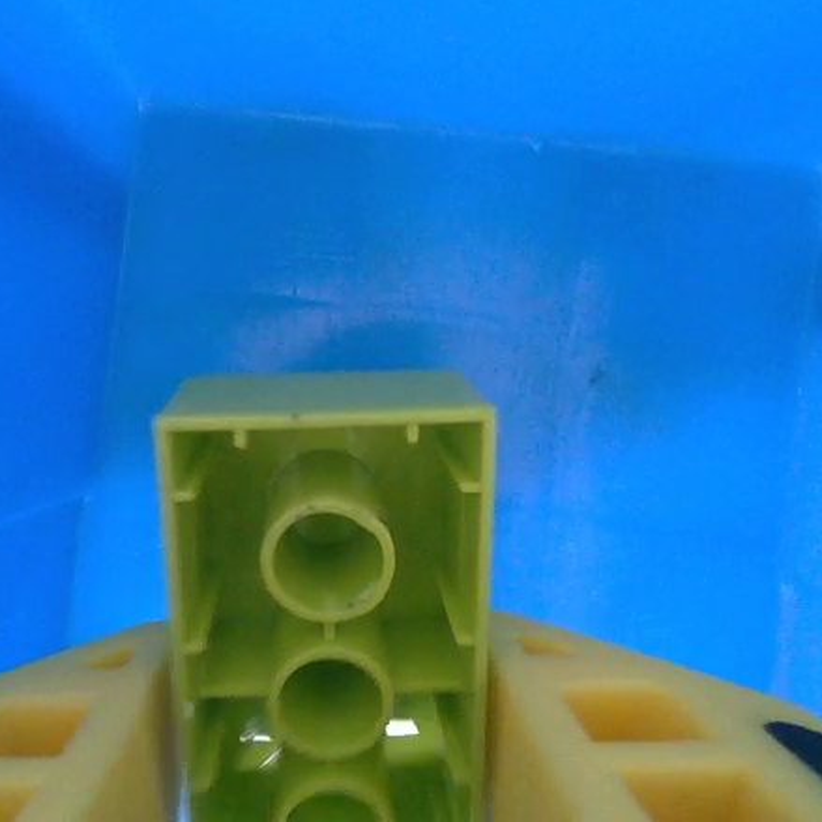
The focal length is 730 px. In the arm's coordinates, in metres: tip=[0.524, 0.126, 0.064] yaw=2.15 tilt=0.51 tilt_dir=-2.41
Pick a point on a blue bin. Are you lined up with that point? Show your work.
Blue bin: pixel (45, 171)
Where the gripper would land: (325, 650)
Gap right in the image ≈ -0.039 m
Gap up in the image ≈ 0.065 m
Image right, in the arm's axes = (cos(yaw), sin(yaw)) = (cos(2.15), sin(2.15)) = (-0.547, 0.837)
Image up, in the arm's axes = (-sin(yaw), cos(yaw)) = (-0.837, -0.547)
Move = gap right × image right + gap up × image up = -0.039 × (-0.547, 0.837) + 0.065 × (-0.837, -0.547) = (-0.033, -0.068) m
Goal = tip + move = (0.524, 0.126) + (-0.033, -0.068) = (0.491, 0.058) m
Length of the move = √((-0.033)² + (-0.068)²) = 0.076 m
Lined up (within 0.02 m)? 0.076 ≥ 0.02, so no
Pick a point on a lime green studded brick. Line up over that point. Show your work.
Lime green studded brick: pixel (328, 495)
Where the gripper would land: (325, 650)
Gap right in the image ≈ 0.002 m
Gap up in the image ≈ 0.021 m
Image right, in the arm's axes = (cos(yaw), sin(yaw)) = (cos(2.15), sin(2.15)) = (-0.547, 0.837)
Image up, in the arm's axes = (-sin(yaw), cos(yaw)) = (-0.837, -0.547)
Move = gap right × image right + gap up × image up = 0.002 × (-0.547, 0.837) + 0.021 × (-0.837, -0.547) = (-0.019, -0.010) m
Goal = tip + move = (0.524, 0.126) + (-0.019, -0.010) = (0.505, 0.116) m
Length of the move = √((-0.019)² + (-0.010)²) = 0.021 m
Lined up already (within 0.02 m)? 0.021 ≥ 0.02, so no
